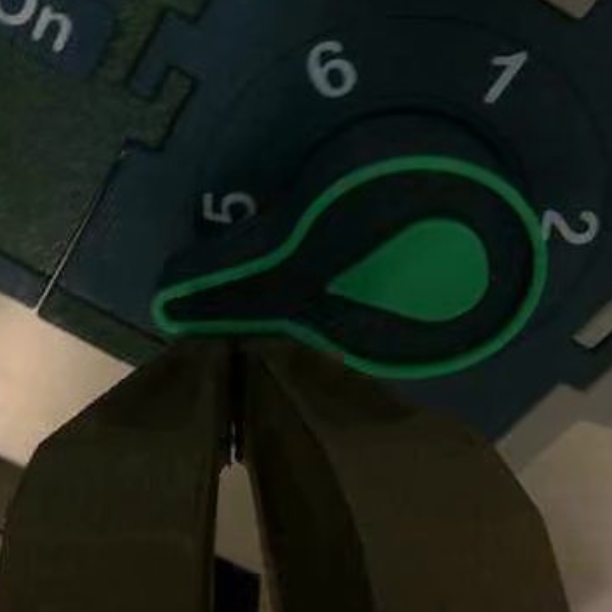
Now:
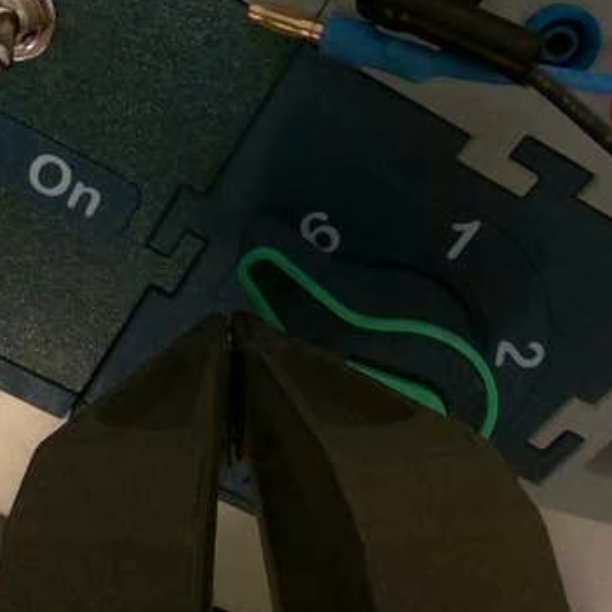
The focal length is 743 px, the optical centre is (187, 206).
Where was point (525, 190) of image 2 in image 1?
[584, 10]
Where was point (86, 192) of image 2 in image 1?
[54, 19]
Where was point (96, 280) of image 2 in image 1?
[67, 133]
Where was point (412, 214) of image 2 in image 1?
[444, 44]
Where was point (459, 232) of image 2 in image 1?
[501, 67]
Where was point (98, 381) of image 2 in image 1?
[74, 263]
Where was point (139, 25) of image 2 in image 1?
out of view
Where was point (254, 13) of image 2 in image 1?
out of view
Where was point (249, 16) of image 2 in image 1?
out of view
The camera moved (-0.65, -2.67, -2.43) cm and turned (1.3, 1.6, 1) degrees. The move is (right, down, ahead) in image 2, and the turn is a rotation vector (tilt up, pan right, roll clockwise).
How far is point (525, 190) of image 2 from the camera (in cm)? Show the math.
Match in image 1: (584, 10)
Lens distortion: small
Without the rotation = (584, 10) rotated by (-1.3, -1.6, -1) degrees = (552, 24)
Shift in y = 24 - 190 = -166 px
Pixels from centre = 24 - 206 = -182 px
Depth = (focal length * move down - pixels from centre * move ahead) / shift = (743 * (-2.67) - (-182) * (-2.43)) / (-166) = (-1983.81 - 442.26) / (-166) = -2426.07 / (-166) = 14.6 cm
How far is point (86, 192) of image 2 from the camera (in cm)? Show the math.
Match in image 1: (54, 19)
Lens distortion: small
Without the rotation = (54, 19) rotated by (-1.3, -1.6, -1) degrees = (30, 38)
Shift in y = 38 - 192 = -154 px
Pixels from centre = 38 - 206 = -168 px
Depth = (focal length * move down - pixels from centre * move ahead) / shift = (743 * (-2.67) - (-168) * (-2.43)) / (-154) = (-1983.81 - 408.24) / (-154) = -2392.05 / (-154) = 15.5 cm
